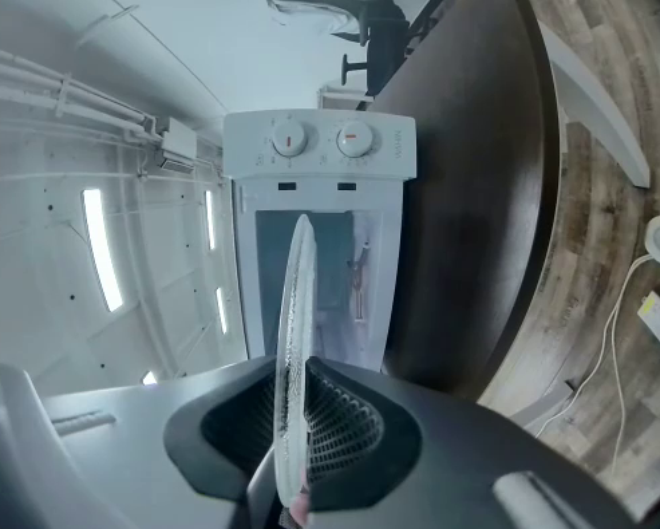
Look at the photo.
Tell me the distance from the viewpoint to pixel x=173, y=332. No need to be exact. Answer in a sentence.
As far as I can tell, pixel x=173, y=332 is 332 cm from the camera.
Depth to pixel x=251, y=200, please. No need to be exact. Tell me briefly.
Along the camera's viewing axis, pixel x=251, y=200 is 25 cm out.
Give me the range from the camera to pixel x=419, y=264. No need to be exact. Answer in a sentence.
From where the picture was taken, pixel x=419, y=264 is about 28 cm away.
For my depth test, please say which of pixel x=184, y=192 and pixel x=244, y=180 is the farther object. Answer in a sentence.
Ranking pixel x=184, y=192 and pixel x=244, y=180 by depth, the farther comes out as pixel x=184, y=192.
